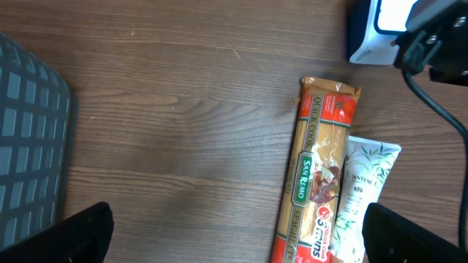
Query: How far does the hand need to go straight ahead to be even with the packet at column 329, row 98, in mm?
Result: 276mm
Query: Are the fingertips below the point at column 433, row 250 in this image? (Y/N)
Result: N
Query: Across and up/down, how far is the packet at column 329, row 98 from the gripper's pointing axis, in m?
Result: 0.143m right and 0.041m down
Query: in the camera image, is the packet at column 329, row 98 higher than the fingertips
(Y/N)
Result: Y
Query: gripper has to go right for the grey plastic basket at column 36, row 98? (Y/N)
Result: N
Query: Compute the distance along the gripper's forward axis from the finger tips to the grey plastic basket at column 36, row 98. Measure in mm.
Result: 189mm
